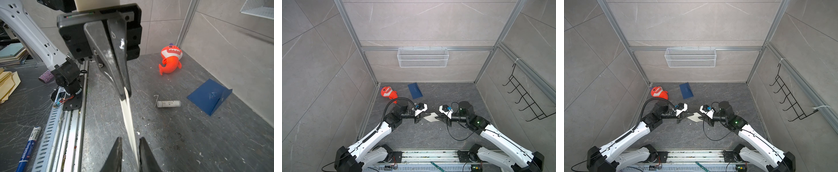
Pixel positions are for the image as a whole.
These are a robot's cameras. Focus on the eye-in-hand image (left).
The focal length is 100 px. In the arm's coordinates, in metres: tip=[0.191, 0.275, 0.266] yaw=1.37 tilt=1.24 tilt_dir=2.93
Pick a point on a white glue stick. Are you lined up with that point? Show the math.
White glue stick: pixel (169, 103)
Going straight down, the gripper lands at: (129, 141)
Gap right in the picture ≈ 0.174 m
Gap up in the picture ≈ 0.201 m
Picture right, in the arm's axes = (cos(yaw), sin(yaw)) = (cos(1.37), sin(1.37)) = (0.199, 0.980)
Picture up, in the arm's axes = (-sin(yaw), cos(yaw)) = (-0.980, 0.199)
Move = gap right × picture right + gap up × picture up = 0.174 × (0.199, 0.980) + 0.201 × (-0.980, 0.199) = (-0.162, 0.211) m
Target = tip + move = (0.191, 0.275) + (-0.162, 0.211) = (0.029, 0.486) m
Length of the move = √((-0.162)² + 0.211²) = 0.266 m
Lined up (within 0.02 m)? 0.266 ≥ 0.02, so no
